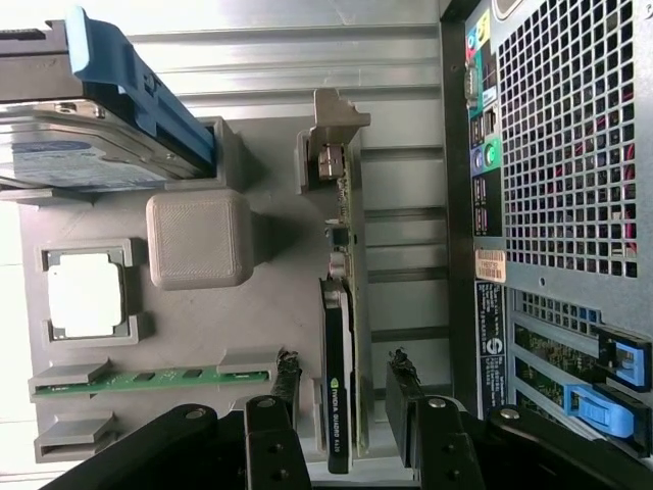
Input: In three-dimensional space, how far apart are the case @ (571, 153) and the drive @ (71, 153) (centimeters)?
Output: 19.4 cm.
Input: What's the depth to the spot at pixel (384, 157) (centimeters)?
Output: 26.4 cm.
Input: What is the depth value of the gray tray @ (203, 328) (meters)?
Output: 0.259 m.
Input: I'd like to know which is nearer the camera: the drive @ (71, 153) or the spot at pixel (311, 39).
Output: The drive @ (71, 153).
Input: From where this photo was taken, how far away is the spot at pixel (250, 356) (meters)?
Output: 0.252 m.
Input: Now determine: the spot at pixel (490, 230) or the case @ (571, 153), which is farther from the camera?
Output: The spot at pixel (490, 230).
